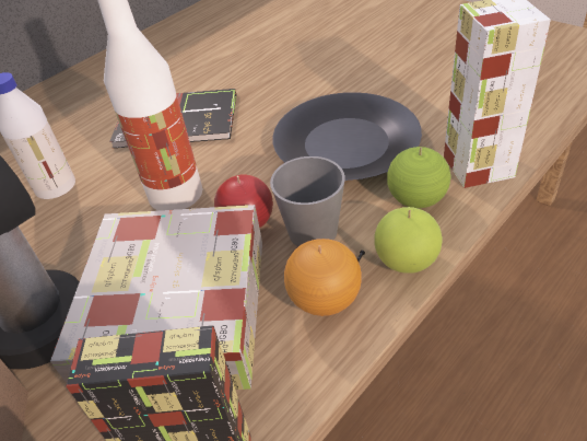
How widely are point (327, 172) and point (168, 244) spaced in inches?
8.04

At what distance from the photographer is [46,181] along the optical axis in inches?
31.15

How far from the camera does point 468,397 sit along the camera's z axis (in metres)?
1.459

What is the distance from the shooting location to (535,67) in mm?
635

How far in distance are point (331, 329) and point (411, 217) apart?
0.149m

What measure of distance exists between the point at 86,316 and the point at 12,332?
9.8 cm

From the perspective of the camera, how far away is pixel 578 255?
5.772 feet

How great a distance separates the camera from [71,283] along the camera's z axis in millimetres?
641

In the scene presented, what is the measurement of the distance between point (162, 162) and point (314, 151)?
22.6 cm

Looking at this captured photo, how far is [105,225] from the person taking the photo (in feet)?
2.166

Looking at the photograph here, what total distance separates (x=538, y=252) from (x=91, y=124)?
141.4cm

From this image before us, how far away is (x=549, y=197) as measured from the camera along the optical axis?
1.902 meters

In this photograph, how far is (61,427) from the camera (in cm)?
55.3

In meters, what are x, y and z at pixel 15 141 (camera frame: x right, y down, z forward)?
(-0.360, -0.102, 0.744)

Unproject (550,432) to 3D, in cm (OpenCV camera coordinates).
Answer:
(62.7, 51.7, 137.2)

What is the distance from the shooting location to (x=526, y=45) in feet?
2.012

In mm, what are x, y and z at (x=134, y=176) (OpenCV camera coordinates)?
(-230, -63, 830)

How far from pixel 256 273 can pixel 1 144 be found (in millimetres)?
545
